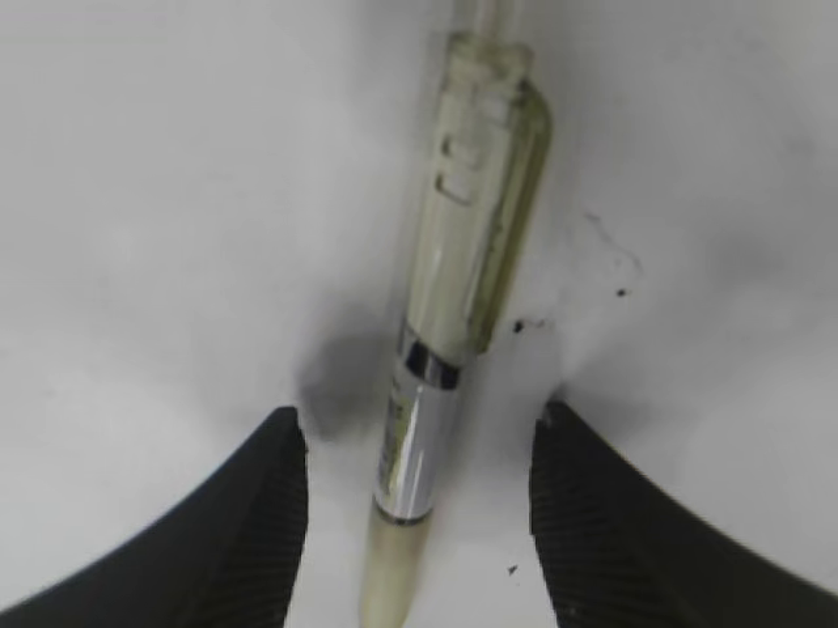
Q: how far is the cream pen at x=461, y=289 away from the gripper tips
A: 3.5 cm
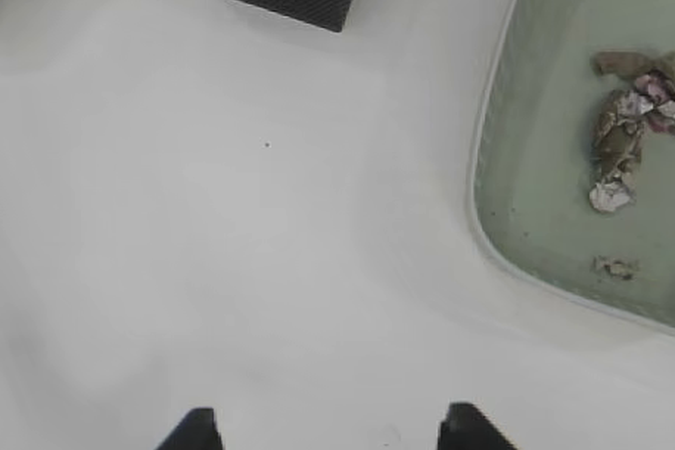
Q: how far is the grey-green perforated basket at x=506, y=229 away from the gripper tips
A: 25.1 cm
